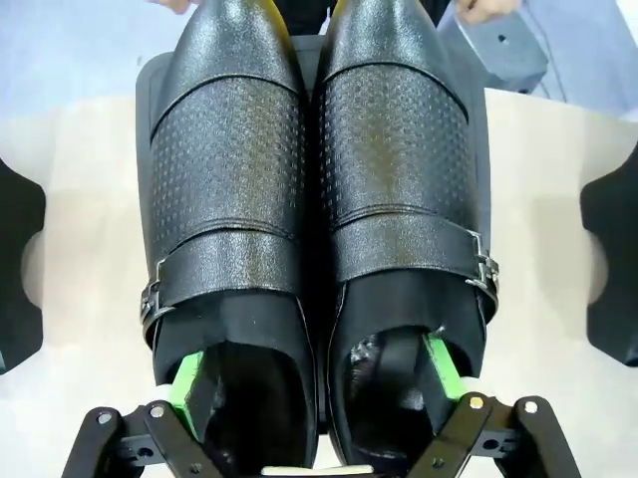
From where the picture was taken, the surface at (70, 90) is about 945 mm away.
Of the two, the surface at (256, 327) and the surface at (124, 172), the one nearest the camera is the surface at (256, 327).
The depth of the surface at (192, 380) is 92 mm.
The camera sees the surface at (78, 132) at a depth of 301 mm.
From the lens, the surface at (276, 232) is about 103 mm away.
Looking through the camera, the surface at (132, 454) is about 80 mm away.
